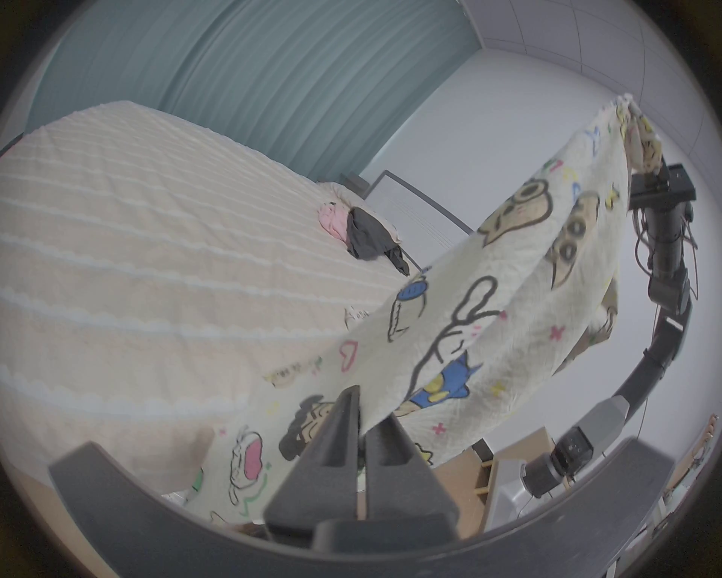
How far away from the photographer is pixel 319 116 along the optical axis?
4.009ft

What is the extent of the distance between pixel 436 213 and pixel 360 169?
106.1cm

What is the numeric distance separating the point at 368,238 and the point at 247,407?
2.199 ft

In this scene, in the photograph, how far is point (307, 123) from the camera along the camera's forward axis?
1225 mm

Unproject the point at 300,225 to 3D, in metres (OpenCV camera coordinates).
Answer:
(-0.176, -0.185, 0.548)

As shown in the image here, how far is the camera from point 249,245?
0.322 meters

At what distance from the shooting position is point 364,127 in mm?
1516

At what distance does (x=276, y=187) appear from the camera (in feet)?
2.249

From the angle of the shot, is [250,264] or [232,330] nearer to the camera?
[232,330]

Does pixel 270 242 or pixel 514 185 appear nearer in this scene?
pixel 270 242

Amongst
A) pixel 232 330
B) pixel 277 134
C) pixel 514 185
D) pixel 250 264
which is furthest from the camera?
pixel 277 134

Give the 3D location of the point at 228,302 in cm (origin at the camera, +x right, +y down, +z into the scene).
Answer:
(-16.3, 1.7, 21.4)

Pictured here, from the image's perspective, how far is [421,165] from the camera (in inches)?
56.53

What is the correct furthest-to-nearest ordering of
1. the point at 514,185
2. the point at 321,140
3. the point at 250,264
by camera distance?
1. the point at 321,140
2. the point at 514,185
3. the point at 250,264

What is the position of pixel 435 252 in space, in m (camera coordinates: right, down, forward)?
(0.521, -0.251, 1.281)

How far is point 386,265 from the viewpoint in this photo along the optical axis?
861 millimetres

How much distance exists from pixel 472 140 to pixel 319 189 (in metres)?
1.250

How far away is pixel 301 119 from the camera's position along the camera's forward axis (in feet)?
3.866

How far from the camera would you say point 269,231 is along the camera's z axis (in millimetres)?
406

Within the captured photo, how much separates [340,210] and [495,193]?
1.075 metres

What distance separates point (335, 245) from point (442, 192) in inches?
44.26

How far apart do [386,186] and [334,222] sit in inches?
46.28

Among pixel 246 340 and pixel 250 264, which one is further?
pixel 250 264
